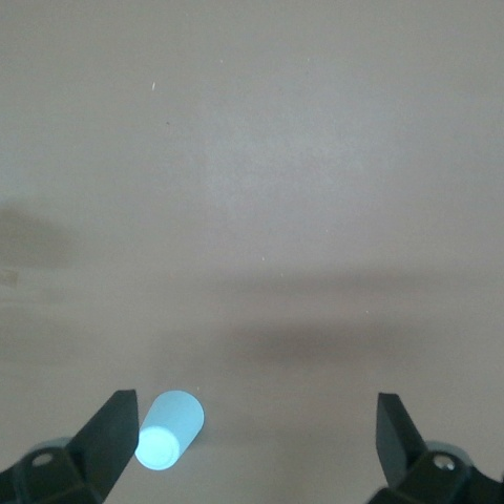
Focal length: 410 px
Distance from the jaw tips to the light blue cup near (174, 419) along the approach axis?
Around 32.0 cm to go.

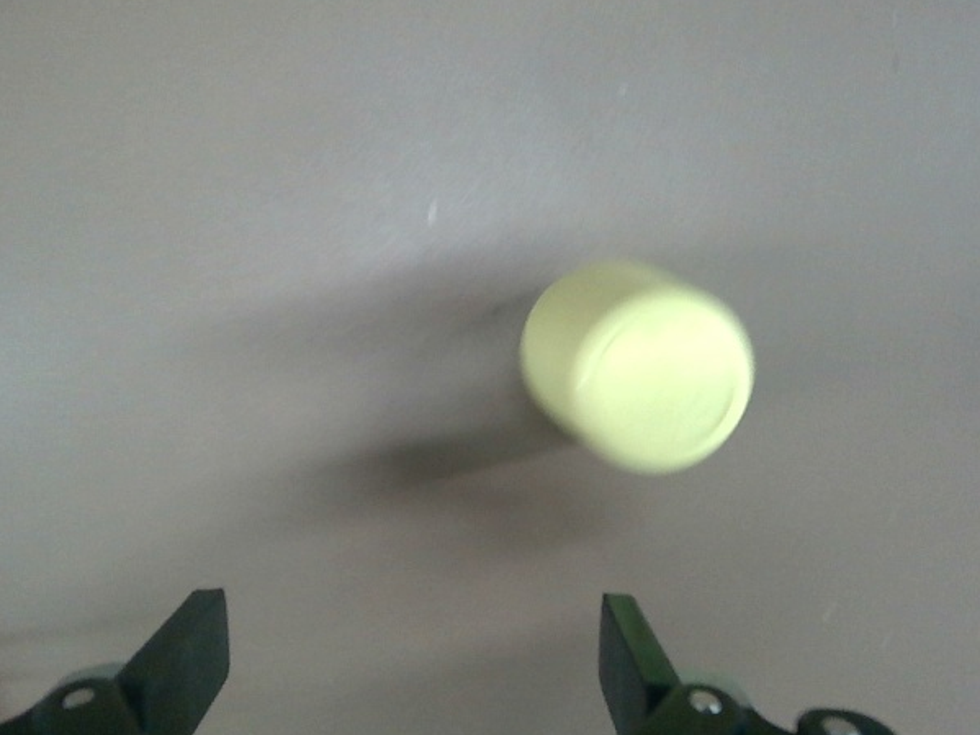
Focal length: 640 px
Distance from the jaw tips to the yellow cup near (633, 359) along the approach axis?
Around 3.6 cm to go.

